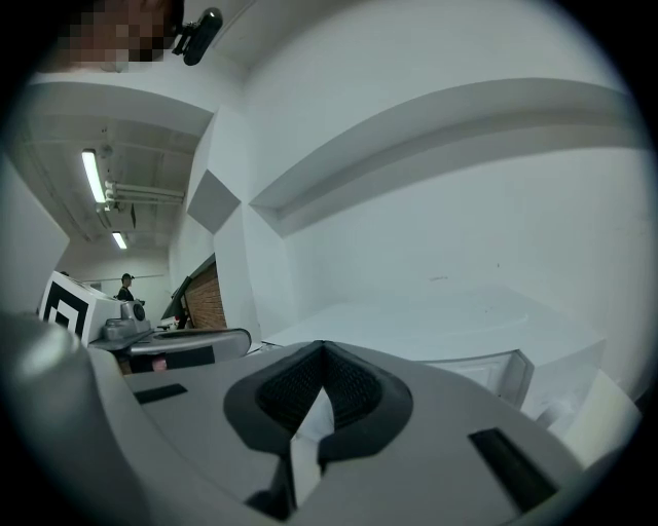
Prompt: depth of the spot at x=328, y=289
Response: Along the camera's viewing axis, the spot at x=328, y=289 is 58.1 cm out.

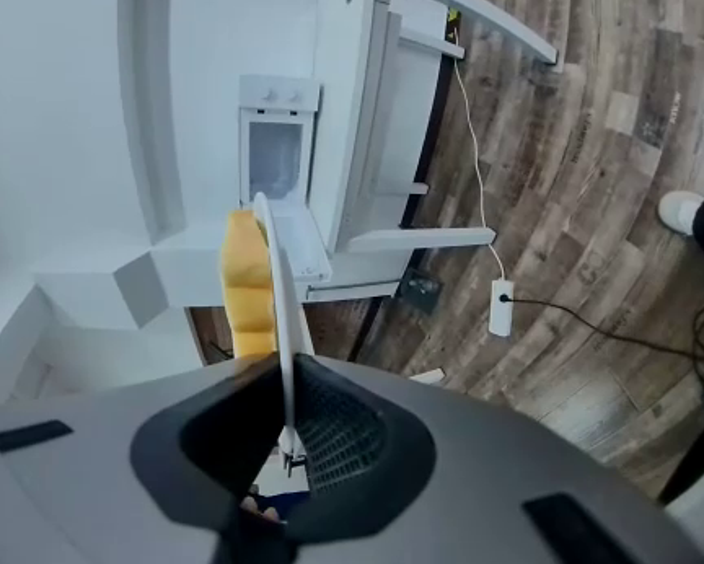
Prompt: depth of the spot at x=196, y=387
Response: Along the camera's viewing axis, the spot at x=196, y=387 is 7.2 cm out.

